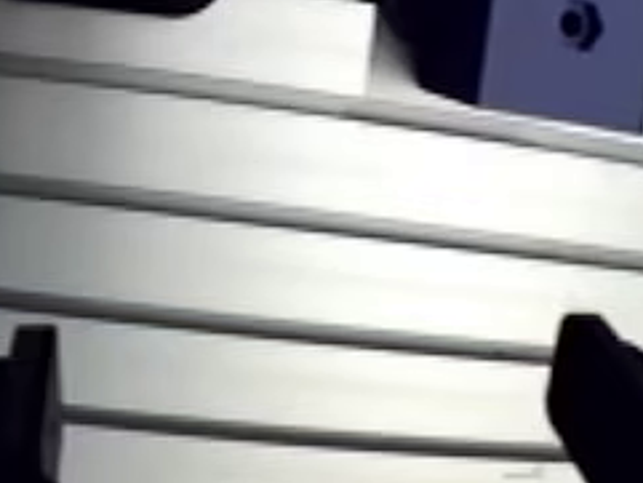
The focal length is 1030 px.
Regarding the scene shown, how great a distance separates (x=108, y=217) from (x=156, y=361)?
0.068 meters

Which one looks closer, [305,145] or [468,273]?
[305,145]

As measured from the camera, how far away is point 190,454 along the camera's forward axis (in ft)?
1.501

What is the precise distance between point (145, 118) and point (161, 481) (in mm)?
166

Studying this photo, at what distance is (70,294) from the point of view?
43.4cm

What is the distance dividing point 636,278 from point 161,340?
229 mm

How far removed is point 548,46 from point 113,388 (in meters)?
0.234

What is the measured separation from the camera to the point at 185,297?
1.441 feet

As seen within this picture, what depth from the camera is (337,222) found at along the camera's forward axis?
0.450m

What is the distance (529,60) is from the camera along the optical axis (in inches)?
14.69

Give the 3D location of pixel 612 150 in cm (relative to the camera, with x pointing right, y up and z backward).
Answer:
(13.8, 4.2, -46.9)

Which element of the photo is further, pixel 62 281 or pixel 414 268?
pixel 414 268

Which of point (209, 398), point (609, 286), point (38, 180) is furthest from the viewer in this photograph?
point (609, 286)

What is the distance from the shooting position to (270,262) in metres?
0.444

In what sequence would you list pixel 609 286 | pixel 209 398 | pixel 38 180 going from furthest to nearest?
pixel 609 286, pixel 209 398, pixel 38 180

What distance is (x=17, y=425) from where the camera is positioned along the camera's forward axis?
0.129m

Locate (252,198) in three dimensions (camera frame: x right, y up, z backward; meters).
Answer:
(-0.030, 0.018, -0.436)

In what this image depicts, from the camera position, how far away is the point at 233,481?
0.465m

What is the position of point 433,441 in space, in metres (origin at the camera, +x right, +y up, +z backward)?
(0.055, -0.095, -0.486)

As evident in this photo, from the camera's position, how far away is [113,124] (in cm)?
41.6

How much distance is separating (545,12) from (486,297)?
0.148 meters

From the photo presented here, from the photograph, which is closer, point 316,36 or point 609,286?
point 316,36
